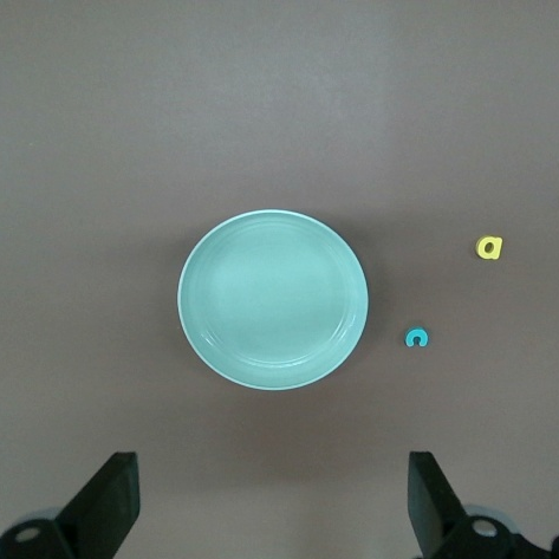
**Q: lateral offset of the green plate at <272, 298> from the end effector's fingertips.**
Relative to the jaws, the side-to-side position of the green plate at <272, 298> is 0.024 metres left.

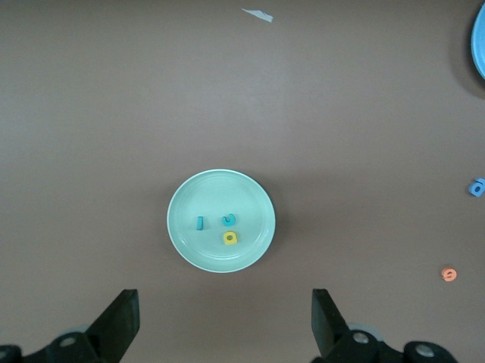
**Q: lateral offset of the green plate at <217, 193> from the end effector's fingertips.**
Relative to the jaws, the side-to-side position of the green plate at <217, 193> is 0.041 metres left.

